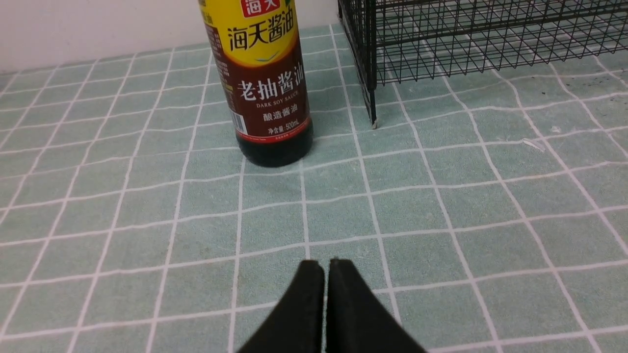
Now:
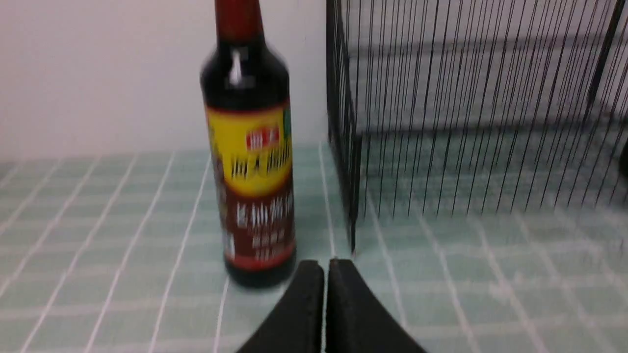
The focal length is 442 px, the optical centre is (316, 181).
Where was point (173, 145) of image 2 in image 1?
[173, 33]
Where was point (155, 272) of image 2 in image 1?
[170, 158]
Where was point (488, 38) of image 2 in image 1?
out of view
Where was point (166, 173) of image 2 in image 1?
[169, 63]
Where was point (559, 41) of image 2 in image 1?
out of view
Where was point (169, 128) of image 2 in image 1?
[166, 14]
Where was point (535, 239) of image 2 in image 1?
[575, 90]
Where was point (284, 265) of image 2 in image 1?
[300, 138]
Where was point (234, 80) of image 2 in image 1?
out of view
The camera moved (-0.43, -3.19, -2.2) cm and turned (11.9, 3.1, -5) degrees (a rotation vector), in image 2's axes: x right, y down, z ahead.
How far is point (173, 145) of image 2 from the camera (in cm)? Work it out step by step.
Match in image 1: (173, 33)
Lens distortion: small
Without the rotation = (173, 33) rotated by (-11.9, -3.1, 5) degrees = (163, 116)
Shift in y = 116 − 145 = -29 px
Pixels from centre = 116 − 181 = -65 px
Depth = (focal length × move down − pixels from centre × move ahead) ÷ shift = (442 × (-3.19) − (-65) × (-2.2)) ÷ (-29) = (-1409.98 − 143) ÷ (-29) = -1552.98 ÷ (-29) = 53.6 cm
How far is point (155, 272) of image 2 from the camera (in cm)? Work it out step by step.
Match in image 1: (170, 158)
Lens distortion: small
Without the rotation = (170, 158) rotated by (-11.9, -3.1, 5) degrees = (140, 237)
Shift in y = 237 − 272 = -35 px
Pixels from centre = 237 − 181 = 56 px
Depth = (focal length × move down − pixels from centre × move ahead) ÷ shift = (442 × (-3.19) − 56 × (-2.2)) ÷ (-35) = (-1409.98 − (-123.2)) ÷ (-35) = -1286.78 ÷ (-35) = 36.8 cm
